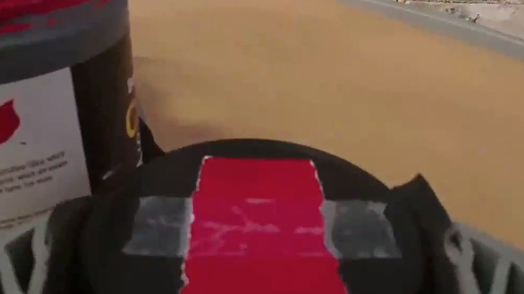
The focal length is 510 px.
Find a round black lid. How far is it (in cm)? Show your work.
Position in the image: (331, 245)
Opposite edges: (81, 281), (429, 281)
Apparent size = 429 − 81 = 348 px
Actual size ≈ 6.0 cm
Distance from the camera = focal length × actual size ÷ apparent size = 510 × 6.0 ÷ 348 = 8.8 cm
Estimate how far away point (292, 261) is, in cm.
8.9
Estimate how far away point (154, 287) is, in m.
0.08
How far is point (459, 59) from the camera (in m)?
0.27
